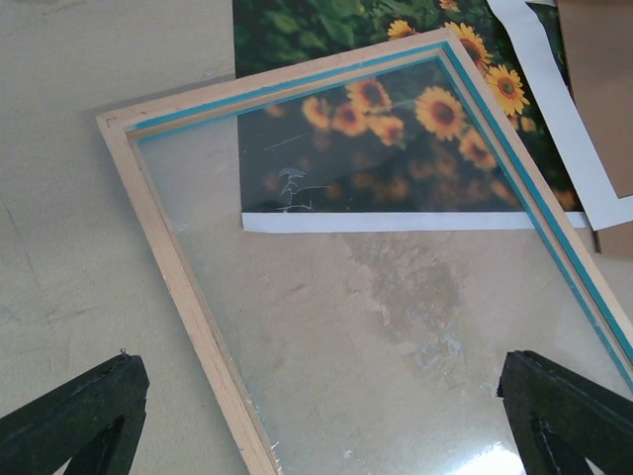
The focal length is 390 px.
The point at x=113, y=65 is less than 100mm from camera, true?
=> Nope
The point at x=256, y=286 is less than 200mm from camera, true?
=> Nope
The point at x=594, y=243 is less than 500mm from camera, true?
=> Yep
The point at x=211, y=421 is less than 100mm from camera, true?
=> Nope
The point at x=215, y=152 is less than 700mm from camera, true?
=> Yep
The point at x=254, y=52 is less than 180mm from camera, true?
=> Nope
